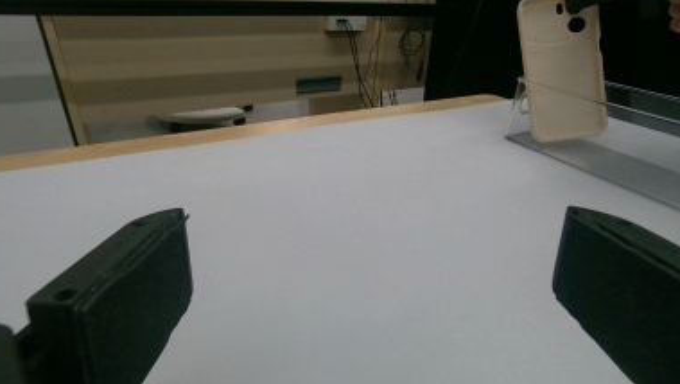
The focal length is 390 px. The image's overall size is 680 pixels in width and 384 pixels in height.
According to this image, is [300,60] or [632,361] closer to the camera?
[632,361]

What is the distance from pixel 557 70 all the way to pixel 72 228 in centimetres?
52.4

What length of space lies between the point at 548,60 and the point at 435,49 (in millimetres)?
1140

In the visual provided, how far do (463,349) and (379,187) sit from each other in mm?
178

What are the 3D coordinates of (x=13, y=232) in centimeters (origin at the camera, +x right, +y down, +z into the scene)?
(-22.6, 2.8, 26.0)

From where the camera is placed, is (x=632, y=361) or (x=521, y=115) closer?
(x=632, y=361)

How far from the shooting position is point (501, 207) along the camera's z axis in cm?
33.7

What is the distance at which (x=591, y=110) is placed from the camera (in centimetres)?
45.4

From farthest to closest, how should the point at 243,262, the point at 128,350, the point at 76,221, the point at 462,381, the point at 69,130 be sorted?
the point at 69,130 > the point at 76,221 > the point at 243,262 > the point at 462,381 > the point at 128,350

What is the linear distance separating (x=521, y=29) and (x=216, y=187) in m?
0.403

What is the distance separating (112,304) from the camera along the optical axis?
0.062 meters

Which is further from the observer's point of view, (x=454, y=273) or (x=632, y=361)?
(x=454, y=273)

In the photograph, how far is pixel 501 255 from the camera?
0.904 ft

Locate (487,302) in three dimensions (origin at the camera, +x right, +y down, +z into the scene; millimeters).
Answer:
(88, 66, 234)

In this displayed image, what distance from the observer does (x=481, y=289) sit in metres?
0.243

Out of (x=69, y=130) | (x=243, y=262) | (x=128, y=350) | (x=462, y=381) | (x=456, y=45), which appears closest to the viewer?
(x=128, y=350)

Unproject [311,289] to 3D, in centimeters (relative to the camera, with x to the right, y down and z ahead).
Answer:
(-1.7, 5.9, 23.3)

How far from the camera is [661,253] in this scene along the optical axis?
2.81 inches

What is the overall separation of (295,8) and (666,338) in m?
1.202

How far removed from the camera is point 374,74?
5.718ft

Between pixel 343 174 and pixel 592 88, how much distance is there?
1.073ft

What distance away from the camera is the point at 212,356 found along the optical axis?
0.187 meters

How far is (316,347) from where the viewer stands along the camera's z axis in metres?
0.197
